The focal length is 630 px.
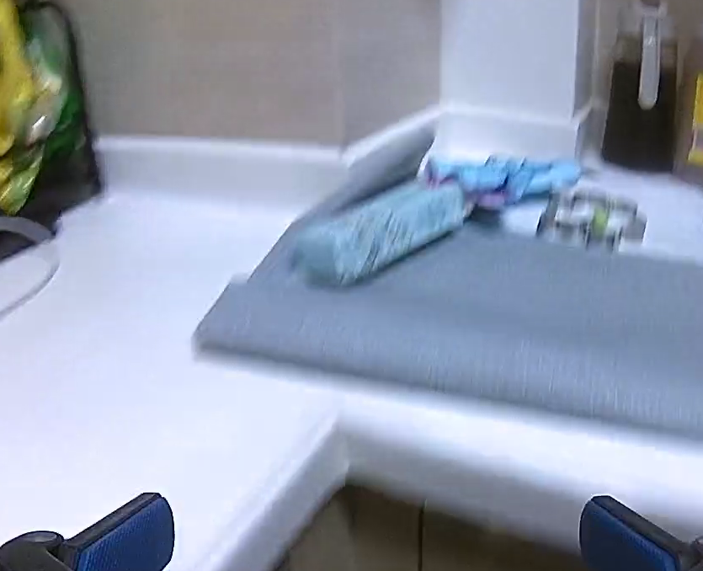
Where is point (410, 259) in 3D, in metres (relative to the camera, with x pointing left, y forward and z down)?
(-0.042, 0.447, -0.019)

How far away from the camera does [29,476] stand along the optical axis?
275mm

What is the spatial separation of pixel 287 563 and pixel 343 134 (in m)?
0.343

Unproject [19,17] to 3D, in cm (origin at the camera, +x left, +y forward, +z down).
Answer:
(34.2, 54.3, -28.4)

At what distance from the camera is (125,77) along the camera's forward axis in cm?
58.2

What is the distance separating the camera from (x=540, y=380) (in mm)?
292

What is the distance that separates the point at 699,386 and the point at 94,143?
609mm

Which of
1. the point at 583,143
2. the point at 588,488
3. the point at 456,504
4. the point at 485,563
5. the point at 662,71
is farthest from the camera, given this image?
the point at 583,143

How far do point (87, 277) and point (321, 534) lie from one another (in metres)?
0.281

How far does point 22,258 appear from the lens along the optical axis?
0.519 meters

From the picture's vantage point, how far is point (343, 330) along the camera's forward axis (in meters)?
0.332

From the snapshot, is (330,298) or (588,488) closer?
(588,488)

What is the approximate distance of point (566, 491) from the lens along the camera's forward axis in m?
0.259

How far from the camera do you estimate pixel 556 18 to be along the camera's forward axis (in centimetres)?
58.6

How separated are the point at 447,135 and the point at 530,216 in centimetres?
20.0

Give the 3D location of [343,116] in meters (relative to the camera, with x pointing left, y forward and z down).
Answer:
(0.007, 0.508, -0.140)

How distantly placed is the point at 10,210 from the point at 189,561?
44.8 centimetres

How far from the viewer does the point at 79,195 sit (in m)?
0.620

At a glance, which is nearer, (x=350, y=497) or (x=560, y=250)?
(x=350, y=497)

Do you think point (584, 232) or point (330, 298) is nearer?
point (330, 298)

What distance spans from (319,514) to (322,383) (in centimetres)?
7.3

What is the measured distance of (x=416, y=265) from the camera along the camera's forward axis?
1.442ft

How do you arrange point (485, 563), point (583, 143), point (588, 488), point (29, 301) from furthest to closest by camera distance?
point (583, 143) > point (29, 301) > point (485, 563) > point (588, 488)
